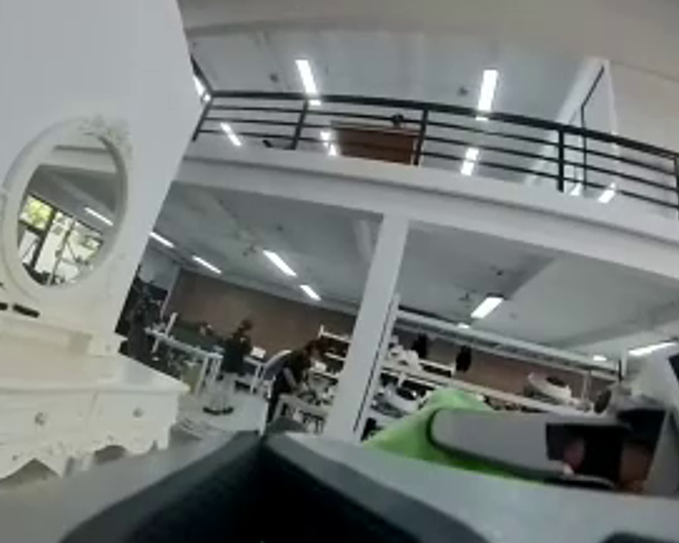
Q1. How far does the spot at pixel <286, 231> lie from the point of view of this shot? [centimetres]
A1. 517 centimetres

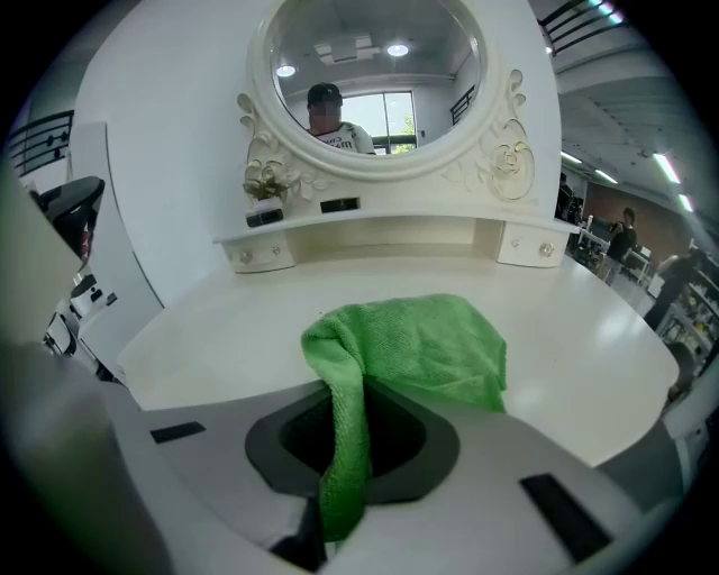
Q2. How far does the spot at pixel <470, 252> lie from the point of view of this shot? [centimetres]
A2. 30 centimetres

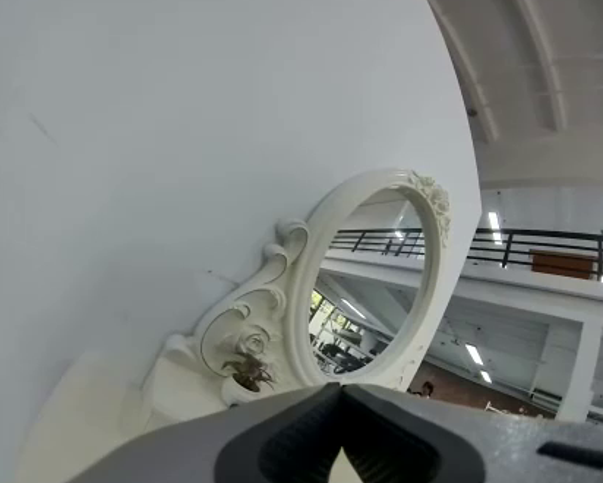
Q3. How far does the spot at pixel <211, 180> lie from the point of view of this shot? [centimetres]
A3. 38 centimetres

